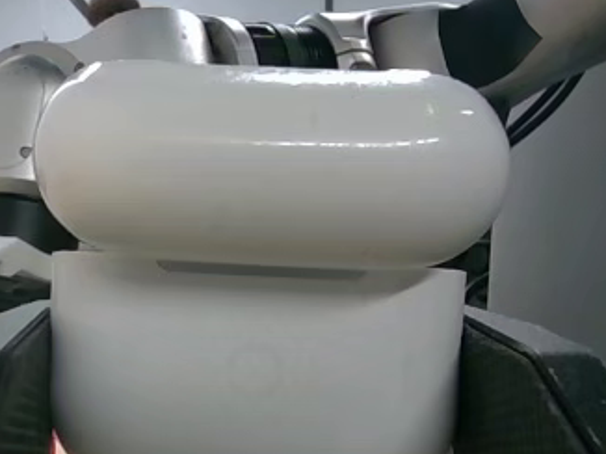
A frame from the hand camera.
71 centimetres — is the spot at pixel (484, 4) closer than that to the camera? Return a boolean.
True
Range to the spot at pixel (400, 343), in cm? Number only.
8.4
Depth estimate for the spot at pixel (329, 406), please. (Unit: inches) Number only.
3.2
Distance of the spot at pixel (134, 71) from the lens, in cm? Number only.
7.9
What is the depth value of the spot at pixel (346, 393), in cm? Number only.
8.2
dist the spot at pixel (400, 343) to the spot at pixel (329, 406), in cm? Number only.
1.1
